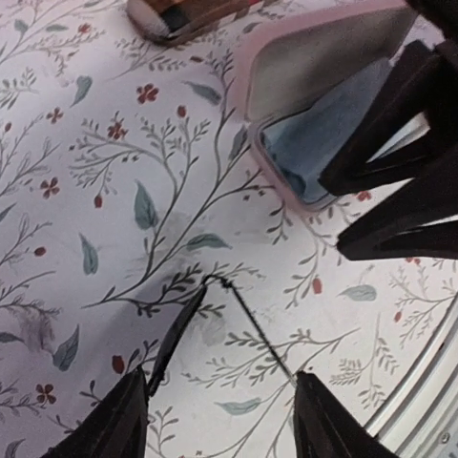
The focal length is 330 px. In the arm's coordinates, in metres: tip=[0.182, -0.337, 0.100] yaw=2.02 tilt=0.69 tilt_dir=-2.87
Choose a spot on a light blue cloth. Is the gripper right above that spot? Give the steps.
Light blue cloth: at (301, 143)
Spot straight below the gripper: (197, 347)
Offset right in the picture: about 0.067 m
Offset up in the picture: about 0.129 m
Picture right, in the arm's axes = (cos(yaw), sin(yaw)) = (cos(2.02), sin(2.02)) = (-0.434, 0.901)
Picture up, in the arm's axes = (-sin(yaw), cos(yaw)) = (-0.901, -0.434)
Move = offset right * picture right + offset up * picture up = 0.067 * (-0.434, 0.901) + 0.129 * (-0.901, -0.434) = (-0.145, 0.004) m
New position = tip + move = (0.182, -0.337) + (-0.145, 0.004) = (0.037, -0.333) m
Distance to move = sqrt((-0.145)^2 + 0.004^2) = 0.145 m
Lined up (within 0.02 m)? 0.145 >= 0.02, so no
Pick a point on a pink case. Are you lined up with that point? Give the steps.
Pink case: at (293, 59)
Spot straight below the gripper: (197, 347)
Offset right in the picture: about 0.046 m
Offset up in the picture: about 0.157 m
Picture right, in the arm's axes = (cos(yaw), sin(yaw)) = (cos(2.02), sin(2.02)) = (-0.434, 0.901)
Picture up, in the arm's axes = (-sin(yaw), cos(yaw)) = (-0.901, -0.434)
Move = offset right * picture right + offset up * picture up = 0.046 * (-0.434, 0.901) + 0.157 * (-0.901, -0.434) = (-0.161, -0.027) m
New position = tip + move = (0.182, -0.337) + (-0.161, -0.027) = (0.021, -0.364) m
Distance to move = sqrt((-0.161)^2 + (-0.027)^2) = 0.163 m
Lined up (within 0.02 m)? 0.163 >= 0.02, so no
